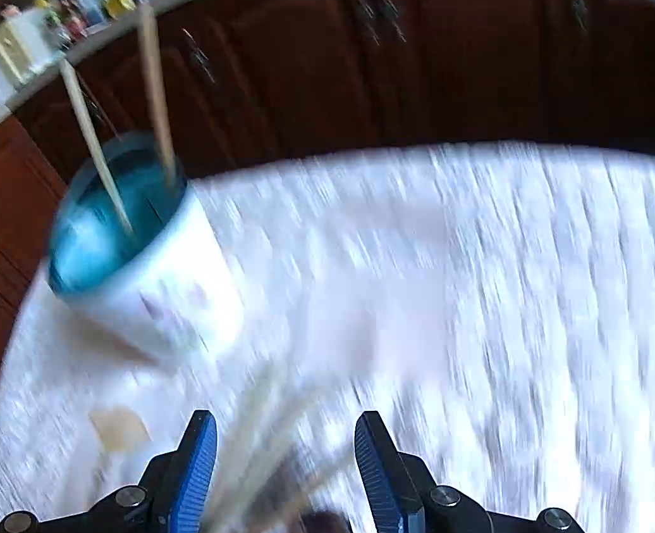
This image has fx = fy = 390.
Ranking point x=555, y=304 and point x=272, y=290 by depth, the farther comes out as point x=272, y=290.
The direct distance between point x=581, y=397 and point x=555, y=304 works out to 6 centimetres.
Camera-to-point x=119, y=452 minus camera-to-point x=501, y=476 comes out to 7 centimetres.
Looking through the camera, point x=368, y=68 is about 77 centimetres away.
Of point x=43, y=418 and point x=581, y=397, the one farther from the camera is point x=43, y=418.
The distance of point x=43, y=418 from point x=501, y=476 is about 38 centimetres.
